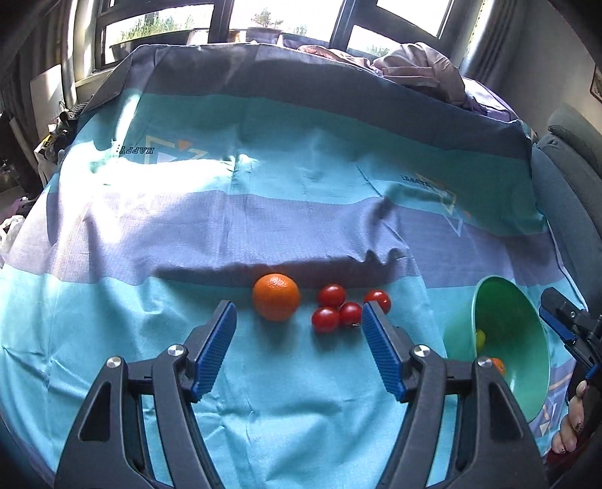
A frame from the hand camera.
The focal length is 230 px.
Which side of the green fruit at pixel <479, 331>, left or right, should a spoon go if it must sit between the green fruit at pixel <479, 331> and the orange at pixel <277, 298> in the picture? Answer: Left.
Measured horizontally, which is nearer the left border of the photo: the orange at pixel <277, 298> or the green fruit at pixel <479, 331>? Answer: The orange.
